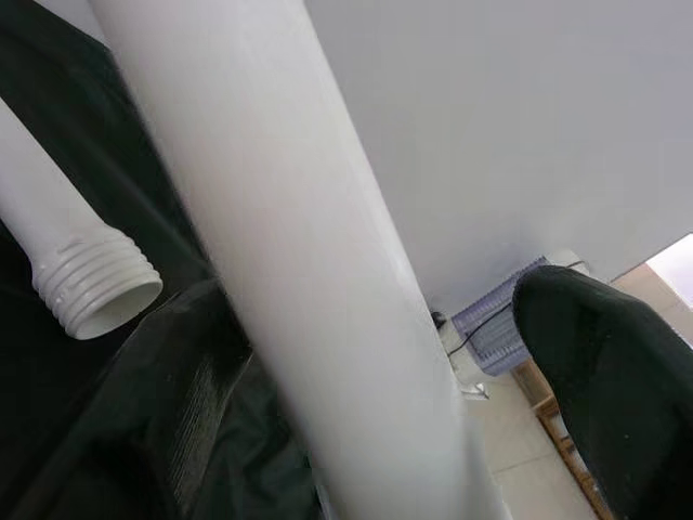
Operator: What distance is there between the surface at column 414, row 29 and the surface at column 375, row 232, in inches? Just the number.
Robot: 19.1
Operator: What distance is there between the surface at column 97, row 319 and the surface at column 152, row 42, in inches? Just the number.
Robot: 6.3
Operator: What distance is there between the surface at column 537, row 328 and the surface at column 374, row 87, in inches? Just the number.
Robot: 19.1
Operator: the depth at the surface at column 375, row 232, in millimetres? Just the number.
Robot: 71
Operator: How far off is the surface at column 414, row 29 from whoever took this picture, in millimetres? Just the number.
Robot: 482
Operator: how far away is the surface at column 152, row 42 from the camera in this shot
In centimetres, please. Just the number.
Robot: 6.5
